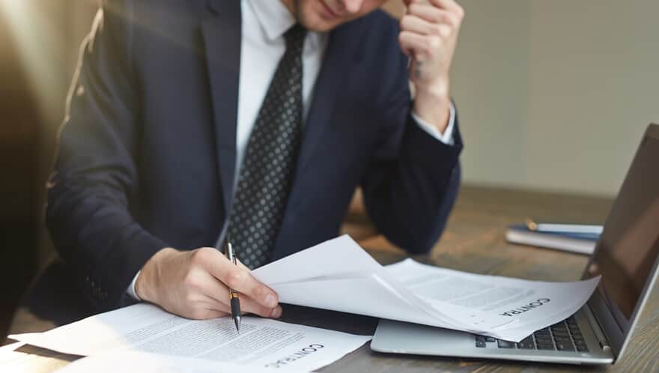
> Let's figure out how wide the polka dot necktie is.
Something like 0.07 m.
> Can you tell how far the polka dot necktie is from the camera?
Roughly 1.55 m.
> Pick the farther one: the shirt cuff @ <434, 129> or the laptop keyboard.
The farther one is the shirt cuff.
